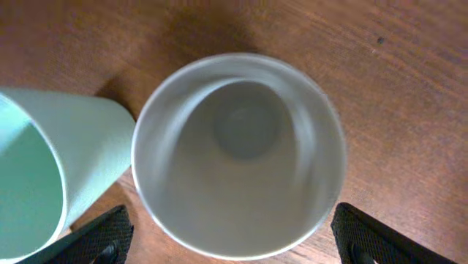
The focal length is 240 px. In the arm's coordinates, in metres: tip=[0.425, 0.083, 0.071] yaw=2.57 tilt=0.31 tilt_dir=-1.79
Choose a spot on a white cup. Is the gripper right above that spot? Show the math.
White cup: at (239, 151)
Going straight down, the gripper lands at: (243, 168)
Gap right in the picture ≈ -0.005 m
Gap up in the picture ≈ 0.009 m
Picture right, in the arm's axes = (cos(yaw), sin(yaw)) = (cos(2.57), sin(2.57)) = (-0.841, 0.541)
Picture up, in the arm's axes = (-sin(yaw), cos(yaw)) = (-0.541, -0.841)
Move = gap right * picture right + gap up * picture up = -0.005 * (-0.841, 0.541) + 0.009 * (-0.541, -0.841) = (-0.001, -0.010) m
Target = tip + move = (0.425, 0.083) + (-0.001, -0.010) = (0.424, 0.073) m
Length of the move = sqrt((-0.001)^2 + (-0.010)^2) = 0.010 m
Lined up (within 0.02 m)? 0.010 < 0.02, so yes
